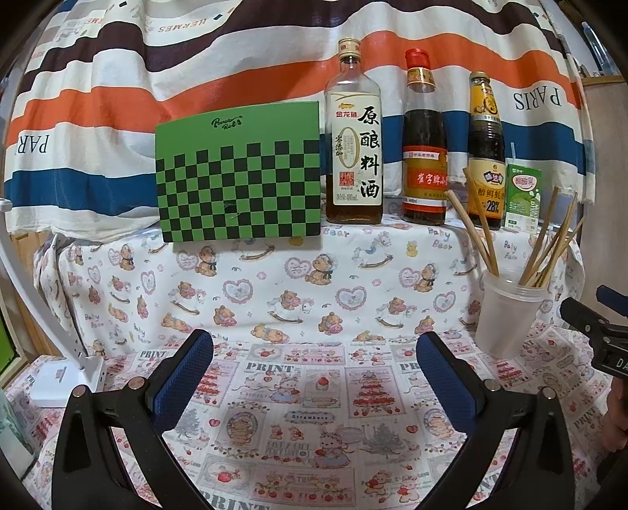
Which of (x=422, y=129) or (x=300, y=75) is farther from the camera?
(x=300, y=75)

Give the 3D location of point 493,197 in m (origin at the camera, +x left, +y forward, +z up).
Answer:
(-0.250, 0.256, 0.089)

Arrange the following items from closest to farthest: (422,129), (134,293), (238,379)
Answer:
1. (238,379)
2. (422,129)
3. (134,293)

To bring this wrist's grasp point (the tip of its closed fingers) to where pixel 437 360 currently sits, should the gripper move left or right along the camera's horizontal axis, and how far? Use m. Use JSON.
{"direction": "right", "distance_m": 0.050}

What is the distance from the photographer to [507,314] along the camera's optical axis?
0.684 ft

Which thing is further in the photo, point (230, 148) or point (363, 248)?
point (363, 248)

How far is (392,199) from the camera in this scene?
1.046 ft

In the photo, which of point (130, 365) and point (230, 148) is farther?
point (130, 365)

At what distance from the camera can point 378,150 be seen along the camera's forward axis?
0.831ft

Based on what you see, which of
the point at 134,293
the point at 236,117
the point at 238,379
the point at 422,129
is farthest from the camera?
the point at 134,293

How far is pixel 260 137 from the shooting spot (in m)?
0.198

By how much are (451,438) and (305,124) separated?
30.9 centimetres

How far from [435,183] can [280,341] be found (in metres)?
0.283

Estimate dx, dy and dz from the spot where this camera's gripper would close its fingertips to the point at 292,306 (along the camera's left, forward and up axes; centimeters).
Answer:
(2.3, 15.0, -1.8)

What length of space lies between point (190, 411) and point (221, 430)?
1.59 inches

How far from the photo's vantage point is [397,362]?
25.2 cm

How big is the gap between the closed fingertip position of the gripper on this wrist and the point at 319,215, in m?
0.124

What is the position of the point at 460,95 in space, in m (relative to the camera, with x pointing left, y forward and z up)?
(-0.216, 0.240, 0.242)

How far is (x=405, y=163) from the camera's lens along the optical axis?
0.282 meters

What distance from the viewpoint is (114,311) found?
28.4cm

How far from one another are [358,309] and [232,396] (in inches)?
6.87

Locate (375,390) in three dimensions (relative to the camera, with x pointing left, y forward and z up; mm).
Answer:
(-63, 213, -130)

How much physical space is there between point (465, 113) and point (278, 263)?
1.112 ft

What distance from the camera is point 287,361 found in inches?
10.35

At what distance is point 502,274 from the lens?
0.267 m

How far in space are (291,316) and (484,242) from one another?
267 millimetres

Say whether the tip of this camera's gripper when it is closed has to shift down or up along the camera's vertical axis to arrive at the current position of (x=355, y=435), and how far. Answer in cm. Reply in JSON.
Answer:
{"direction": "down", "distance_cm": 11.1}
